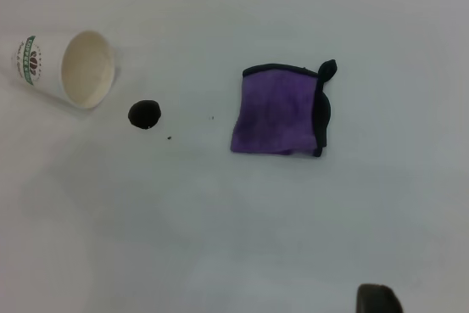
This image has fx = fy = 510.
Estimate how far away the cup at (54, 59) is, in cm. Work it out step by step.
Real size ~ 6.9 cm
Opposite edges: (53, 33), (57, 97)
Size in the image = sqrt((57 - 53)**2 + (97 - 33)**2) = 64 px
Depth = focal length * real size / size in the image = 510 * 6.9 / 64 = 55.0 cm
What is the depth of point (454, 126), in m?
0.579
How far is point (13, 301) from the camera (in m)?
0.500
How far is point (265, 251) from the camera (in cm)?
51.3
